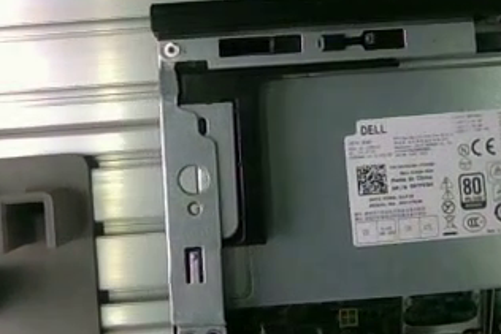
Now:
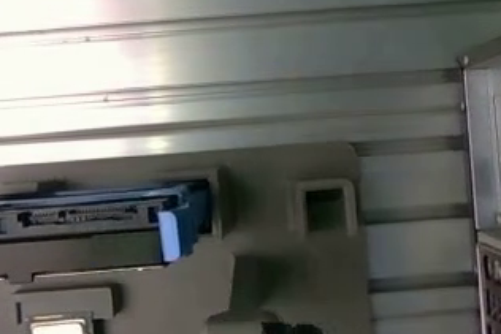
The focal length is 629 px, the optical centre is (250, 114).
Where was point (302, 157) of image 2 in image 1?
[34, 169]
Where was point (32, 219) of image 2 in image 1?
out of view
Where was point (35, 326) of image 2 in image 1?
out of view
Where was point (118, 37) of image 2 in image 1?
out of view
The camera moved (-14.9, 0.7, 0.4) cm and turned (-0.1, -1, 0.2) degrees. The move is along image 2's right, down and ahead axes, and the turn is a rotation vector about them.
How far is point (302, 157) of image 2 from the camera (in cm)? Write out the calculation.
In image 1: (34, 169)
Lens distortion: small
Corrected for the turn = (34, 169) rotated by (0.1, 1, -0.2) degrees = (46, 168)
Parallax in x = 46 - 302 = -256 px
Pixels from centre = 46 - 250 = -204 px
Depth = (focal length * move right - pixels from centre * move ahead) / parallax = (629 * (-14.9) - (-204) * 0.4) / (-256) = (-9372.1 - (-81.6)) / (-256) = -9290.5 / (-256) = 36.3 cm
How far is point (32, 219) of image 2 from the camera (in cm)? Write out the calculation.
In image 1: out of view, so can't triangulate
Estimated depth: about 21.3 cm
